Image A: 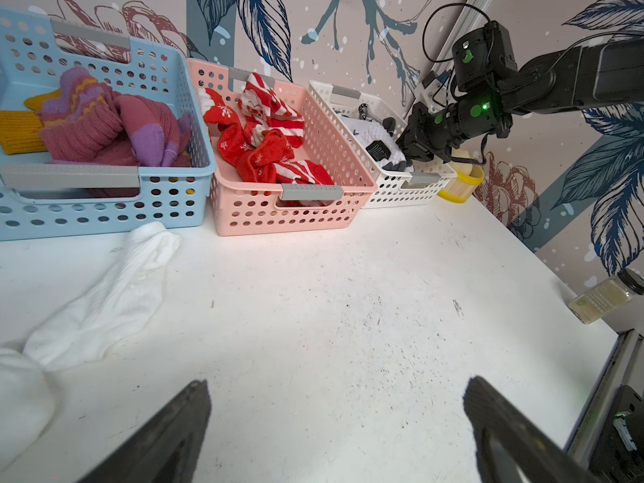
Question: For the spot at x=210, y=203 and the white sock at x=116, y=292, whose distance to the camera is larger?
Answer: spot at x=210, y=203

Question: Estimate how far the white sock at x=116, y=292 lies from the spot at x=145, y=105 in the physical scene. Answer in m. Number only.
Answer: 0.202

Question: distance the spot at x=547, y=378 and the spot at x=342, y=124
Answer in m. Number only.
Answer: 0.476

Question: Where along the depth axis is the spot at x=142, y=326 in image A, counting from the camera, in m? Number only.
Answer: 0.236

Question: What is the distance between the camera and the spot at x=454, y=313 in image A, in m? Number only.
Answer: 0.384

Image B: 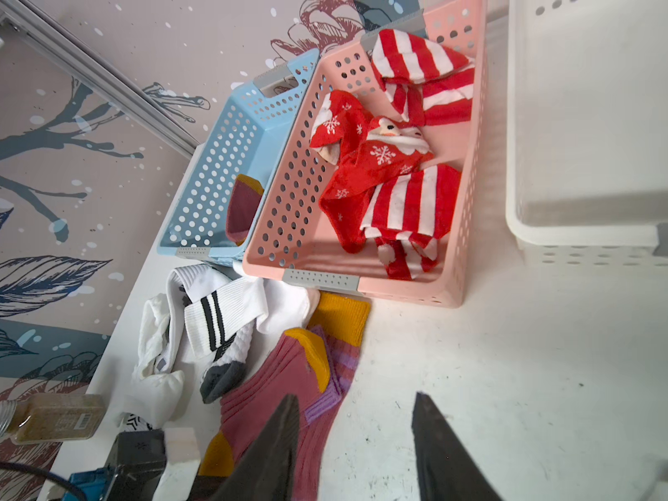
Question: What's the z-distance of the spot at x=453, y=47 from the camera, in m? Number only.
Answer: 0.307

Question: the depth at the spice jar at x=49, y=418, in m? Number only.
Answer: 0.435

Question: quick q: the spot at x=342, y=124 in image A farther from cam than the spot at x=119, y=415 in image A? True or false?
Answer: true

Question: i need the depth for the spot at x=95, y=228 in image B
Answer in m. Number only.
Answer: 0.625

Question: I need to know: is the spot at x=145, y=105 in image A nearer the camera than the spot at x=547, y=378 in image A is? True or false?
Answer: true

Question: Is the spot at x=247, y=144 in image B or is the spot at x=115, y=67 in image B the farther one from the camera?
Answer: spot at x=115, y=67 in image B

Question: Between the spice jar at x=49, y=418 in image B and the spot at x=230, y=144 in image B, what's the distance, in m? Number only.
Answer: 0.464

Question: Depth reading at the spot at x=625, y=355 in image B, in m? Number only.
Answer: 0.171

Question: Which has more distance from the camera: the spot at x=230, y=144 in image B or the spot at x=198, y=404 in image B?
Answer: spot at x=230, y=144 in image B

